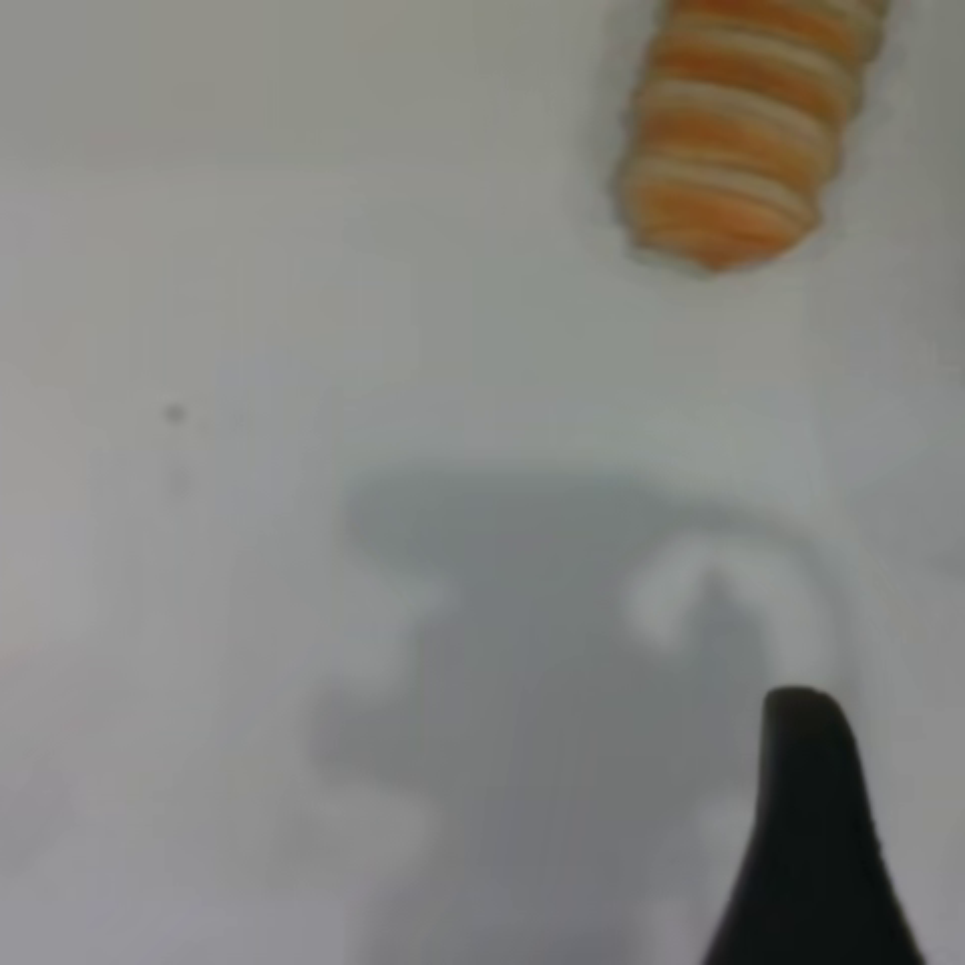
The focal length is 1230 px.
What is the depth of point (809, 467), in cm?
38.3
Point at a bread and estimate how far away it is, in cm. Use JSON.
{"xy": [746, 101], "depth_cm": 34.9}
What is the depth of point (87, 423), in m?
0.377
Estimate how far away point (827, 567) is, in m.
0.382
